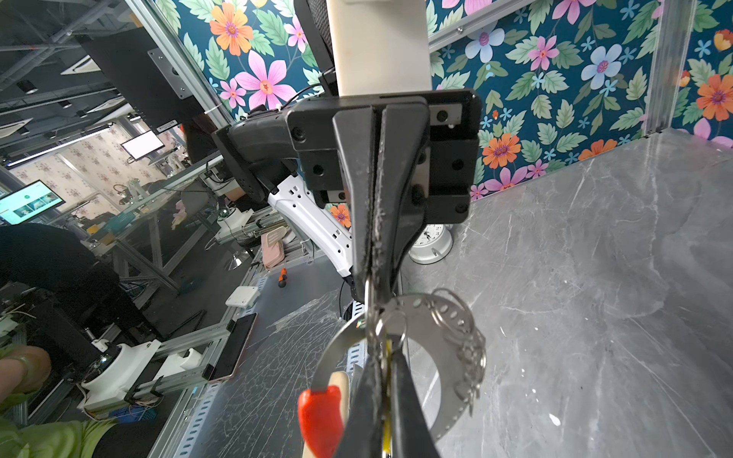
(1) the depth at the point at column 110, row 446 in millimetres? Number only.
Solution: 642
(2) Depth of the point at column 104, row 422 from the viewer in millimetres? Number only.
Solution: 713
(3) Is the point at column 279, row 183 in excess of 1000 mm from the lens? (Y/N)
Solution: N
